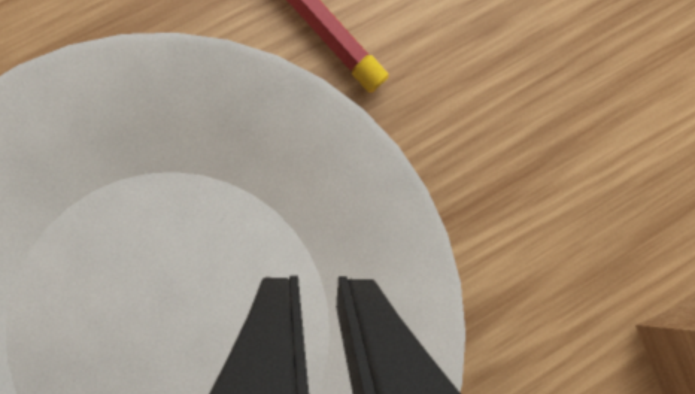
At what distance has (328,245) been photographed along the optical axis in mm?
204

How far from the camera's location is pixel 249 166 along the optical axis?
199mm

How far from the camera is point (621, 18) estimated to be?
0.835ft

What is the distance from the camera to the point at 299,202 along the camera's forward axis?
20.3cm

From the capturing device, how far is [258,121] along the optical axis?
0.644 feet

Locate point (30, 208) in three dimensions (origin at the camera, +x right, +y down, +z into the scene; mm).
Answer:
(-99, 3, 178)

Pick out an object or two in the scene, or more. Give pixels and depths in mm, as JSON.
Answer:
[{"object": "plate", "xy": [121, 303], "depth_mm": 185}]

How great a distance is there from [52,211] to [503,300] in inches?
6.19

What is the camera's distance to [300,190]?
202 mm

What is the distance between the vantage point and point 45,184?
0.589 ft

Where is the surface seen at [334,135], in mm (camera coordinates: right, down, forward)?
(-5, -19, 199)

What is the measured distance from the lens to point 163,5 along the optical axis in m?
0.21
